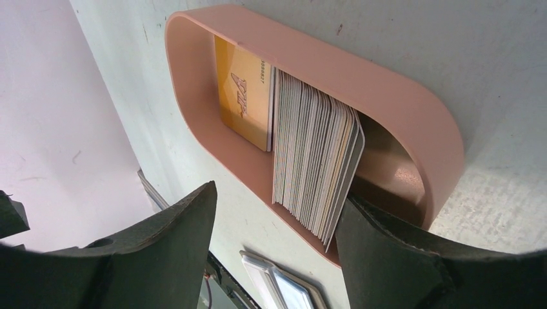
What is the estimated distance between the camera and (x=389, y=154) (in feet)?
0.446

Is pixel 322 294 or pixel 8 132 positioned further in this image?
pixel 8 132

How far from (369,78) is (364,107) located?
0.077 ft

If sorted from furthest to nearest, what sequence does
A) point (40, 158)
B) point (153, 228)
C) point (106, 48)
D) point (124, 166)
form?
1. point (124, 166)
2. point (40, 158)
3. point (106, 48)
4. point (153, 228)

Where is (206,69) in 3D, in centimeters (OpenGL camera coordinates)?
(-5.4, 6.7, -21.8)

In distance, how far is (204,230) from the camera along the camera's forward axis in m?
0.120

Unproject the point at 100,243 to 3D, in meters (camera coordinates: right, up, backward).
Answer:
(-0.046, -0.023, -0.072)

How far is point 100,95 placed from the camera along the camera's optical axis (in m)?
0.640

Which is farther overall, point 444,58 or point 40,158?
point 40,158

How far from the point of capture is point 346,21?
0.132 meters

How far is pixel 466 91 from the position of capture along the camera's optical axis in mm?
108

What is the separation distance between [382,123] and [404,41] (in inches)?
1.93

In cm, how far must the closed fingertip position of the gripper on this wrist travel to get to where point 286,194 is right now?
2.3

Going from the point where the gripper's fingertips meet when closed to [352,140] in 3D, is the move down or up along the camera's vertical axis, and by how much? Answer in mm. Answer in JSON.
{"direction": "up", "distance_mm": 22}

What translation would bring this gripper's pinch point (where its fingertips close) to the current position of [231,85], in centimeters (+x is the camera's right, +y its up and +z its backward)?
(-3.0, 6.6, -4.9)

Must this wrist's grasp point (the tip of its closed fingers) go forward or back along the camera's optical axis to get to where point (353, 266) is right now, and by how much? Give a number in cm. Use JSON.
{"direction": "back", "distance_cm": 4.4}

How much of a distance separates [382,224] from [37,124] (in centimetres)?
73.5

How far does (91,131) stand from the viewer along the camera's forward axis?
0.664 meters

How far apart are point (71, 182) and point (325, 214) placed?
759 mm

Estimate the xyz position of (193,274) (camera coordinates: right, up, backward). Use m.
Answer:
(-0.031, -0.045, -0.105)

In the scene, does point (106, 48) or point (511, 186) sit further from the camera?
point (106, 48)

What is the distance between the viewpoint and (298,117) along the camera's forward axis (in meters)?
0.132

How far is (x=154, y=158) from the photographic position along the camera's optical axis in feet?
1.876

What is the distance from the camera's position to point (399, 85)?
0.110 m

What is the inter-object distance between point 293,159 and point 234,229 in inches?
10.88

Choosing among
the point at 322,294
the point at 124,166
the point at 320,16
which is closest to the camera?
the point at 320,16
